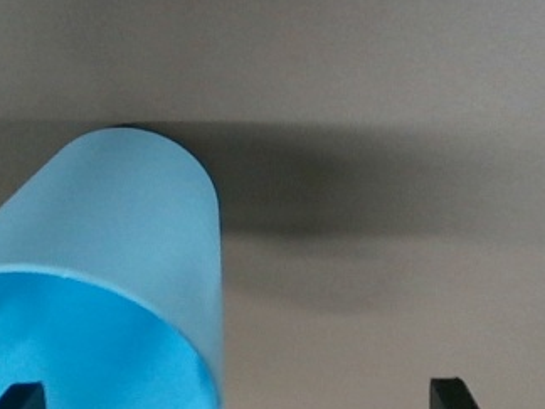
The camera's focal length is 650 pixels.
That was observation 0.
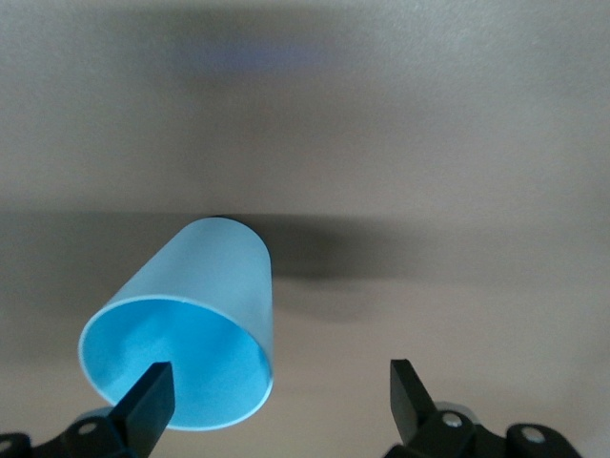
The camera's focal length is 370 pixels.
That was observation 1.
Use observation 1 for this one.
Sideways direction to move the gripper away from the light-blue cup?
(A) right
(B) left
(A)
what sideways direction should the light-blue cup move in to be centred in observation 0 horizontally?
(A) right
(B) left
(A)
